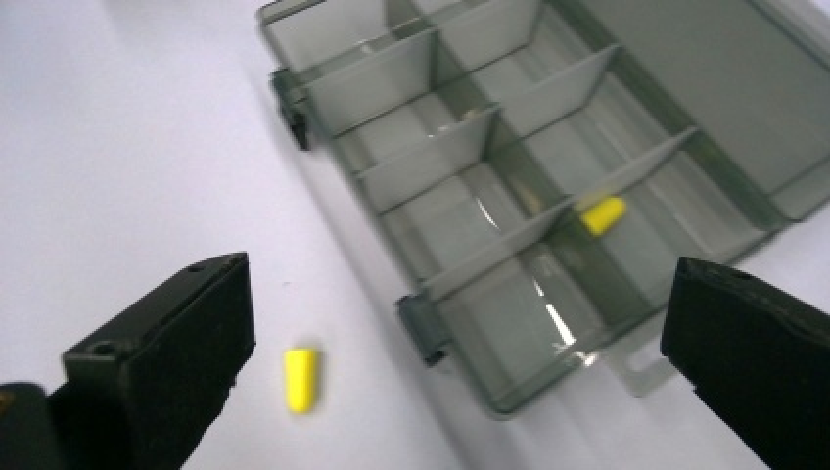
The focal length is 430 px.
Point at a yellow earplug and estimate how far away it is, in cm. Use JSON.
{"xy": [300, 357], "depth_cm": 16.8}
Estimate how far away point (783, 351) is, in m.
0.064
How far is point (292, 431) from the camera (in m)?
0.169
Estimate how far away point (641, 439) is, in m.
0.167
